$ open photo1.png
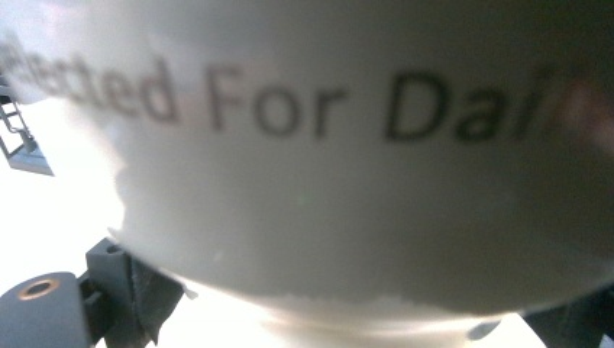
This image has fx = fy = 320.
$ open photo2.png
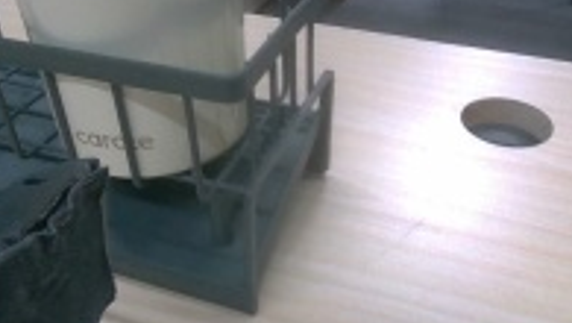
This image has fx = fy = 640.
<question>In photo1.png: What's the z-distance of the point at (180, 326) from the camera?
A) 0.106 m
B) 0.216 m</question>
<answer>B) 0.216 m</answer>
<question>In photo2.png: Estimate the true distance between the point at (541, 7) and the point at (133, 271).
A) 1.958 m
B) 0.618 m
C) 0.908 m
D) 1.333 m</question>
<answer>A) 1.958 m</answer>
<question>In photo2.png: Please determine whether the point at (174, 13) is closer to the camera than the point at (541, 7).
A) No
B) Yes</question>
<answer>B) Yes</answer>
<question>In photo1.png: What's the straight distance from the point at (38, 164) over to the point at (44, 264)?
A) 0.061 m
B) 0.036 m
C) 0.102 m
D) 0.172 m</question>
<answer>D) 0.172 m</answer>
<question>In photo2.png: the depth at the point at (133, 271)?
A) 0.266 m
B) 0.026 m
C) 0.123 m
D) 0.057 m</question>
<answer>A) 0.266 m</answer>
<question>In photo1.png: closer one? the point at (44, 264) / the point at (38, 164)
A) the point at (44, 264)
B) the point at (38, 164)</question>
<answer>A) the point at (44, 264)</answer>
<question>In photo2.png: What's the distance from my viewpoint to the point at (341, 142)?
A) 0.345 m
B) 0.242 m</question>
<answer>A) 0.345 m</answer>
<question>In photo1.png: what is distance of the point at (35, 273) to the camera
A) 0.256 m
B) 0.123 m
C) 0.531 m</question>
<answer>A) 0.256 m</answer>
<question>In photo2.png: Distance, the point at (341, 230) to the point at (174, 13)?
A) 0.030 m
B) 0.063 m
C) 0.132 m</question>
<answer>C) 0.132 m</answer>
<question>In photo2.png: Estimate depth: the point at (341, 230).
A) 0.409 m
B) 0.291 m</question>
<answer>B) 0.291 m</answer>
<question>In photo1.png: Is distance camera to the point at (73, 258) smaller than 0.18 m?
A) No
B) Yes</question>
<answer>A) No</answer>
